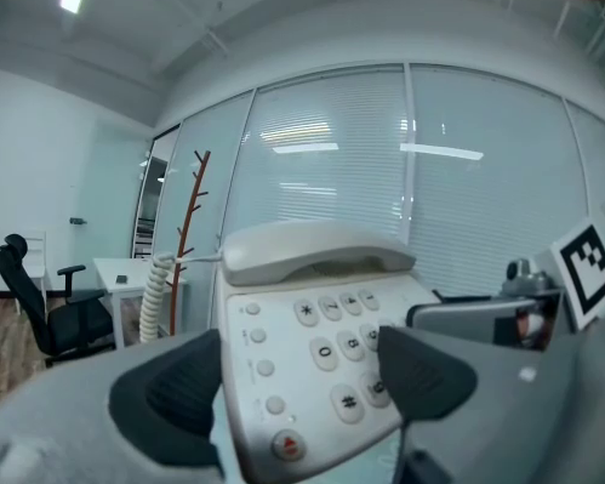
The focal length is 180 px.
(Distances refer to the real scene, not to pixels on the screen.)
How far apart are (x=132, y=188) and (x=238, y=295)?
310.7cm

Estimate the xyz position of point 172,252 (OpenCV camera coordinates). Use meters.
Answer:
(-1.213, 0.103, 1.482)

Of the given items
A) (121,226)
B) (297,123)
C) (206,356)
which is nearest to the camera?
(206,356)

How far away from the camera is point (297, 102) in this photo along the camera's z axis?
3.607 ft

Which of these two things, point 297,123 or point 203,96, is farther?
point 203,96

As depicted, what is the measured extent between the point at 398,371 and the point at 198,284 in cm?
152.7

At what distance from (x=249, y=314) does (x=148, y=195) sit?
3292mm

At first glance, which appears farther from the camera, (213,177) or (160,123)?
(160,123)

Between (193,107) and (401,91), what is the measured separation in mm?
2095

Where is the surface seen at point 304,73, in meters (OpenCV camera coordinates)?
(0.033, -1.229, 1.052)

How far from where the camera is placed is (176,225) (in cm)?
149.2

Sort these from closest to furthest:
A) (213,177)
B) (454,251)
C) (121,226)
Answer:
(454,251) < (213,177) < (121,226)

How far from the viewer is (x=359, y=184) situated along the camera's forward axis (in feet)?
2.974

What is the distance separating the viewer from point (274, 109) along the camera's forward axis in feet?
3.829

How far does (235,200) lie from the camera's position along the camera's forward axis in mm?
1206

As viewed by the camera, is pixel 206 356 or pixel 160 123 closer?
pixel 206 356

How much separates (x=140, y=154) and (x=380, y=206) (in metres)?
3.131

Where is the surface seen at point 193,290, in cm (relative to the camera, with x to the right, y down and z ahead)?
(-88.2, 39.7, 131.4)

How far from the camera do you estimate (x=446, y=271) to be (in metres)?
0.723

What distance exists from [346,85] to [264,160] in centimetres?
74.6

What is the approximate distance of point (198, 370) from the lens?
0.059m

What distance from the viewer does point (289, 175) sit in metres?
1.066

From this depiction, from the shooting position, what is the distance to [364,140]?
0.910 meters
